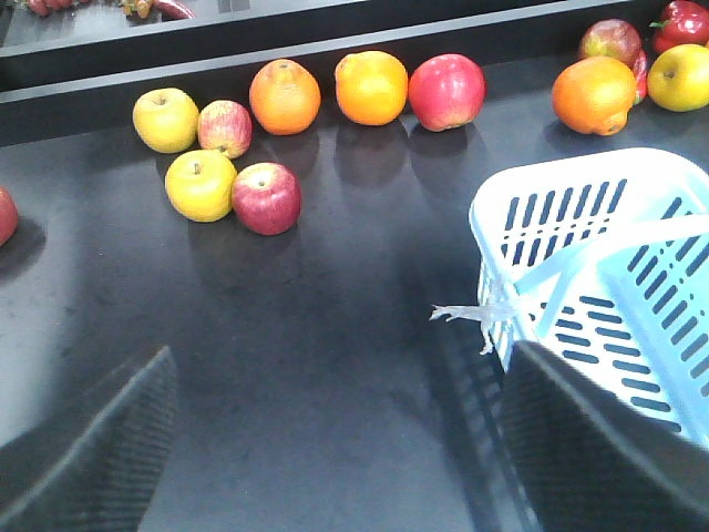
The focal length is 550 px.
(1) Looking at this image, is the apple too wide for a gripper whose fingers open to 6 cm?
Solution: Yes.
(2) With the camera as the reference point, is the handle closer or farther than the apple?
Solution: Closer.
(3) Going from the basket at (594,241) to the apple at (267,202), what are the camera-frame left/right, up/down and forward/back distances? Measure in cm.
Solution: Left 22.1 cm, up 4.2 cm, forward 27.1 cm.
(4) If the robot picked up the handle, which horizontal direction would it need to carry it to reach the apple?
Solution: Left.
